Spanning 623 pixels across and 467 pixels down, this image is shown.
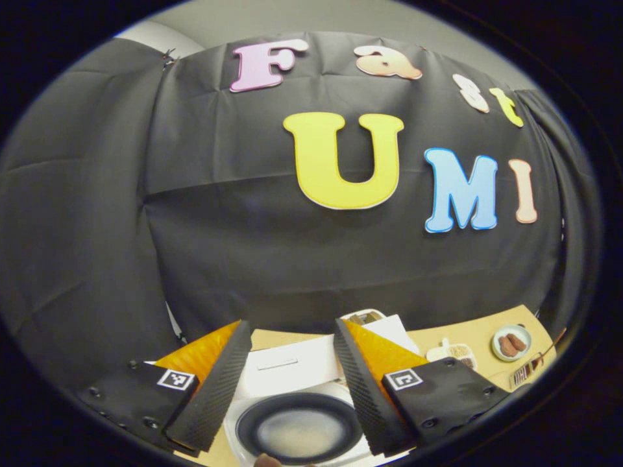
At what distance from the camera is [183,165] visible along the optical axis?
1.624 feet

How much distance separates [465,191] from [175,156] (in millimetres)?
905

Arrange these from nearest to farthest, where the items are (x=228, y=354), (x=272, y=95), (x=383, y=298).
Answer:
(x=228, y=354), (x=272, y=95), (x=383, y=298)

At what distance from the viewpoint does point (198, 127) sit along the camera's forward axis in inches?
18.85

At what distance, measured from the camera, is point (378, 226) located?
540mm

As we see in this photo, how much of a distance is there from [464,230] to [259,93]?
2.617 ft

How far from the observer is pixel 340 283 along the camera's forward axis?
585 millimetres

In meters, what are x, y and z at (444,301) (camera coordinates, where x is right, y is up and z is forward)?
(0.502, -0.279, 0.620)

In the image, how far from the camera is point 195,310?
59.6 cm

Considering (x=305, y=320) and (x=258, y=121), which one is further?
(x=305, y=320)

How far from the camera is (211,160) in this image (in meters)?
0.498

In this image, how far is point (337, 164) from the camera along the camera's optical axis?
509 mm

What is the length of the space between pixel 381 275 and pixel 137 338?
2.641ft

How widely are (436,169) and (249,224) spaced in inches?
22.23

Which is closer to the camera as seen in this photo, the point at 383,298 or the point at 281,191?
the point at 281,191

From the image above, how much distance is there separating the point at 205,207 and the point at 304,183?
0.933ft

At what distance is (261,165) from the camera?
19.84 inches

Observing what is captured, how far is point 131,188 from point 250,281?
0.527m

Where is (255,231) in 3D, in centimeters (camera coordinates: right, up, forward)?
(-14.9, 0.5, 53.9)

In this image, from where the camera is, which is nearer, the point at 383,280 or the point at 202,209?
the point at 202,209

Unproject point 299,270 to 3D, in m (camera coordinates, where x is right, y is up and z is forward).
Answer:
(-0.033, -0.118, 0.569)

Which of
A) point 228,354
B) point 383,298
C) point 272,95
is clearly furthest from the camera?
point 383,298

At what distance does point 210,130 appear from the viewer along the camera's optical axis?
19.00 inches
